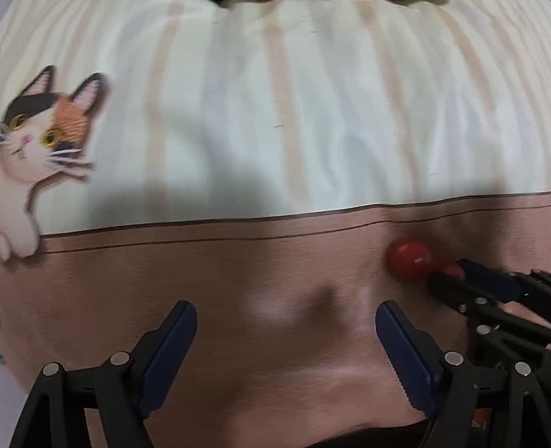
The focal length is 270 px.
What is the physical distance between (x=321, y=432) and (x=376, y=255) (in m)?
0.136

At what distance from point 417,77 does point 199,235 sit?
7.11 inches

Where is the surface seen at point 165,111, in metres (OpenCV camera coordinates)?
(-0.068, -0.069, 0.143)

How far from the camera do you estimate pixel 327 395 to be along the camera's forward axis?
0.148 meters

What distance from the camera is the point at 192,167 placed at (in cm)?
14.2

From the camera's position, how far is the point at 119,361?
6.6 centimetres

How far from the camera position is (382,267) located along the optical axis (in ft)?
0.490

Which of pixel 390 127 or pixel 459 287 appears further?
pixel 390 127

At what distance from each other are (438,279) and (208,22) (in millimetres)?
243

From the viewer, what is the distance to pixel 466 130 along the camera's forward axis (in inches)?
5.83

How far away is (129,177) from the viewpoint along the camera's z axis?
13.8 cm

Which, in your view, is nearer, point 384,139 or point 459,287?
point 459,287

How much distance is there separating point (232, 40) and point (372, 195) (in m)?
0.140

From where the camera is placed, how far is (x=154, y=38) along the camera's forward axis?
0.148 metres

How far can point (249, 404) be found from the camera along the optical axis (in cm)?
14.3

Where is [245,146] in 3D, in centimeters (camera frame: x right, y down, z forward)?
(-1.7, -4.3, 14.3)

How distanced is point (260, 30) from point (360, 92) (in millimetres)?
84

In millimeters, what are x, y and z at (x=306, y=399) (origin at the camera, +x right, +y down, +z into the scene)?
(20, 116, 147)

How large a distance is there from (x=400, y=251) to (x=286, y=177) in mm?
80

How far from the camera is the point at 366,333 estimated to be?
0.148 metres
